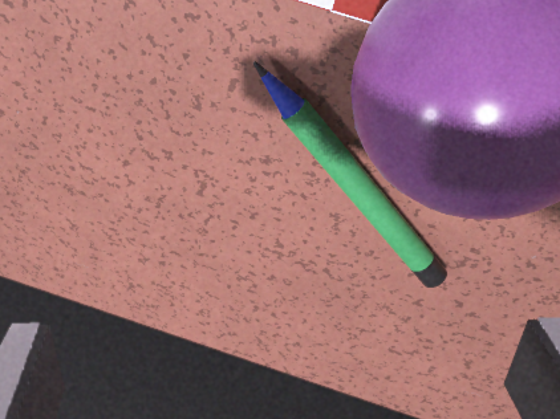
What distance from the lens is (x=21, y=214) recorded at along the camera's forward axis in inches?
12.48

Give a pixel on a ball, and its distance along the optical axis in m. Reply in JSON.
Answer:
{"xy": [498, 82], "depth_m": 0.121}

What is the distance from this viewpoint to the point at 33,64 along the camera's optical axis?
0.769 ft

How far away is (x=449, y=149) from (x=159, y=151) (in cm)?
15.2

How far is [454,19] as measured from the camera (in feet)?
0.411

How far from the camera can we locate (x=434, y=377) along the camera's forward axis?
31.7 centimetres

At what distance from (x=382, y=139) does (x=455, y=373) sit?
0.207 meters

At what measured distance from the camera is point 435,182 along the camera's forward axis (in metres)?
0.137

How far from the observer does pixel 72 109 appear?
0.811ft

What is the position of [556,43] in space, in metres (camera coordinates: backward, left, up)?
(-0.120, -0.054, 0.033)

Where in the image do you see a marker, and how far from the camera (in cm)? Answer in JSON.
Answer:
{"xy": [353, 180], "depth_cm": 22.0}

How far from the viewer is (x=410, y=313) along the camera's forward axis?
284 millimetres

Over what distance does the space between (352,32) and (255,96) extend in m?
0.045

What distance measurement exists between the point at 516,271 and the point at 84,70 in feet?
0.637

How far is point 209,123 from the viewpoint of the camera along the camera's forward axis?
9.16 inches

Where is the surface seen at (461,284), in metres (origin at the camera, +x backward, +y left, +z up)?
(-0.260, -0.078, -0.032)
